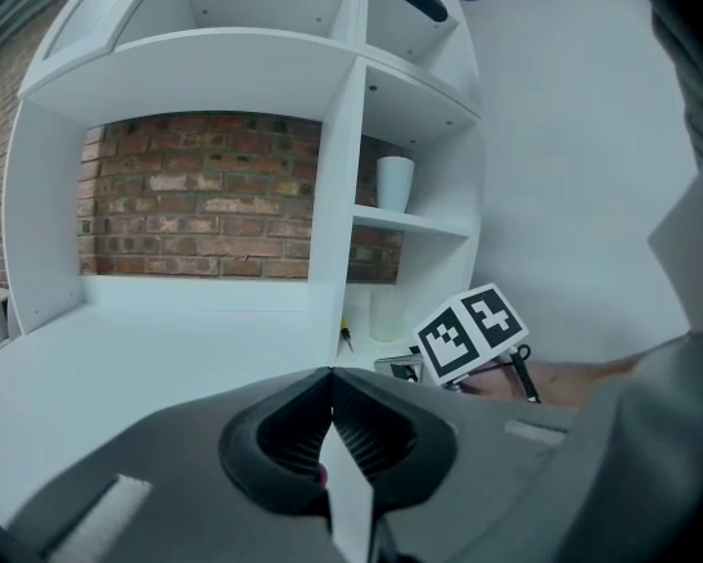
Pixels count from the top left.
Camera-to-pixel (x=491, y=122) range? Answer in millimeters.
Roughly 531 millimeters.
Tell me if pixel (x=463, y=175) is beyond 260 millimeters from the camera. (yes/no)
Yes.
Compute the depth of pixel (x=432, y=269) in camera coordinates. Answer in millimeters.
Roughly 456 millimeters.
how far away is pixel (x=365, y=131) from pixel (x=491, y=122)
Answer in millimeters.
Roughly 565 millimeters.
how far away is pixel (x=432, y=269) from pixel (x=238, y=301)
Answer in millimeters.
Roughly 487 millimeters.
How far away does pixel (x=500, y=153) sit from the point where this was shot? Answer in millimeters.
Roughly 536 millimeters.
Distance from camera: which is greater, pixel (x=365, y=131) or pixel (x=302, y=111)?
Pixel (x=365, y=131).
